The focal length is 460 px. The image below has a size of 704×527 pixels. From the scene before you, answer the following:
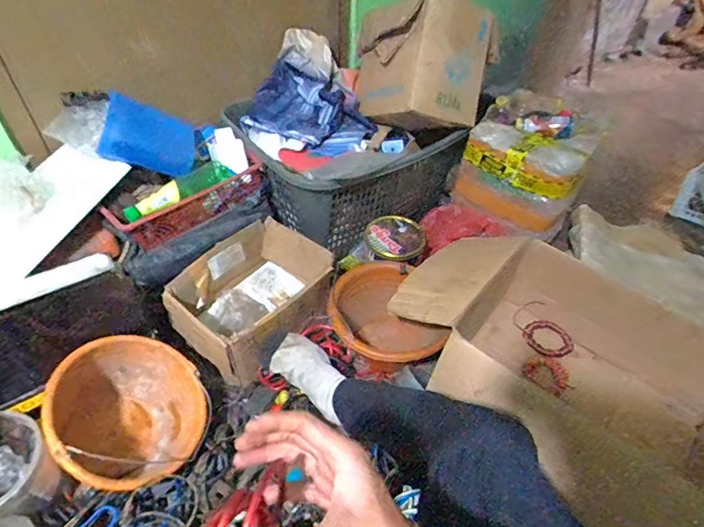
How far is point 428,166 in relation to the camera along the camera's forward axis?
3.711ft

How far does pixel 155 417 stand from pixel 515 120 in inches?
41.60

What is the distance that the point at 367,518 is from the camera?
30.6cm

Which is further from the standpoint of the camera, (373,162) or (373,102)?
(373,102)

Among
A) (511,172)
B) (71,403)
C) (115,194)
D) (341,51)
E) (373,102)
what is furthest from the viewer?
(341,51)

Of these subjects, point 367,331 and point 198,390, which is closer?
point 198,390

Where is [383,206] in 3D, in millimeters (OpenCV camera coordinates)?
(76, -137, 1097)

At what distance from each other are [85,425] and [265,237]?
0.492 metres

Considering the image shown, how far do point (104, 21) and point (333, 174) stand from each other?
56.1 cm

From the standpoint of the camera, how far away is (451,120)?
3.499ft

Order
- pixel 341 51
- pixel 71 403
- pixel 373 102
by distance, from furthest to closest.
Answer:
pixel 341 51 > pixel 373 102 > pixel 71 403

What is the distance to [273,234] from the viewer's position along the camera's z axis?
3.260ft

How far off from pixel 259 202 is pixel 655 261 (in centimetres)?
101.7

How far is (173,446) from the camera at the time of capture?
2.697 ft

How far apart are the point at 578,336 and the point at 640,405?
18.2 centimetres

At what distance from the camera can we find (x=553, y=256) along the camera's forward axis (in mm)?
976

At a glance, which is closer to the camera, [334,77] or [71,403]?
[71,403]

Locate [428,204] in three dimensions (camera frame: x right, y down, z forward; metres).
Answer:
(0.205, -0.159, 1.217)

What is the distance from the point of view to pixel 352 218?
3.526 ft

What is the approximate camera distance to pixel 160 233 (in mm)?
943

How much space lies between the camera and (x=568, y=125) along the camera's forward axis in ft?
3.486

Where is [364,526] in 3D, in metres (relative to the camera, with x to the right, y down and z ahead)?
(0.008, 0.175, 0.302)

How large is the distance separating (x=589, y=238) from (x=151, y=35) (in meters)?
1.140
